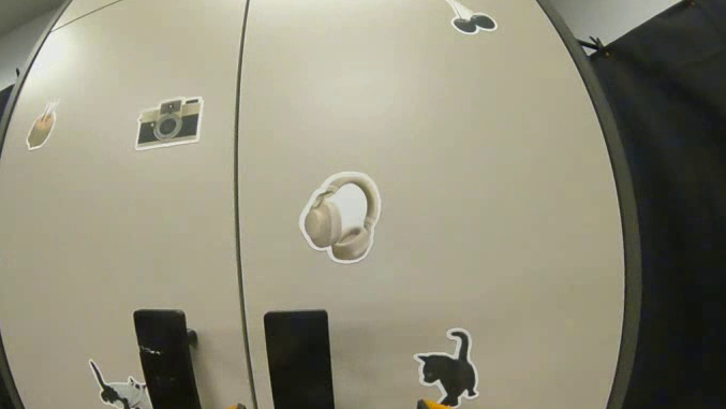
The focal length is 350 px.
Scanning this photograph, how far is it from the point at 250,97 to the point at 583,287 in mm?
266

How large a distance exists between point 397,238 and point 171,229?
5.52 inches

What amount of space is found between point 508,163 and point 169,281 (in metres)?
0.231

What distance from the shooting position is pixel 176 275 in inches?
7.30

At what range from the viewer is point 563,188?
207mm

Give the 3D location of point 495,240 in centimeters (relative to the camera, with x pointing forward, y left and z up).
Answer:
(19.9, -8.2, -2.3)

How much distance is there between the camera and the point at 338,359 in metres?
0.180

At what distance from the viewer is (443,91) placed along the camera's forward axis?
8.65 inches

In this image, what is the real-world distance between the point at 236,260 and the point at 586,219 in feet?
0.761

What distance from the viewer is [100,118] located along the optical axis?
0.654 ft

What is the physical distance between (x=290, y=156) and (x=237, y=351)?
0.139m

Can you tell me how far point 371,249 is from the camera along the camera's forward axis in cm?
19.5

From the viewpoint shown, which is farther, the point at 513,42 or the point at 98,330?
the point at 513,42

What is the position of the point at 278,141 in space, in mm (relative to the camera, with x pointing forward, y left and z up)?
(207, 52, 46)

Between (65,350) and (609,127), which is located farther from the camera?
(609,127)

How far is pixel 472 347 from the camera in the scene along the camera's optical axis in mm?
184

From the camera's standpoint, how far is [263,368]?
0.581 ft

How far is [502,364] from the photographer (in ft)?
0.598

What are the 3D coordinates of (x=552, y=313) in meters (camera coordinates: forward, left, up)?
(0.190, -0.126, -0.075)

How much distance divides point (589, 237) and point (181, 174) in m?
0.276

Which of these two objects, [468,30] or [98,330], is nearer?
[98,330]
